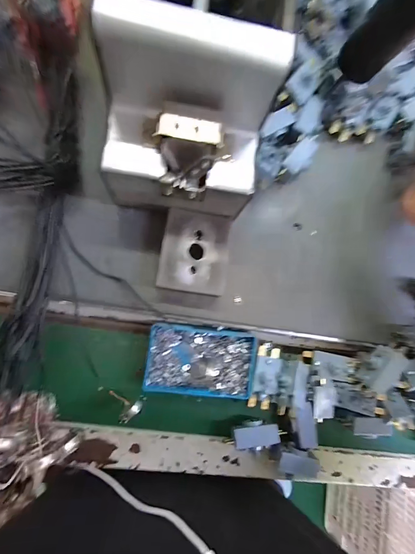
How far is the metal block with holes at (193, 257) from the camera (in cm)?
29.7
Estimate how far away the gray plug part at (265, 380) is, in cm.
31.0
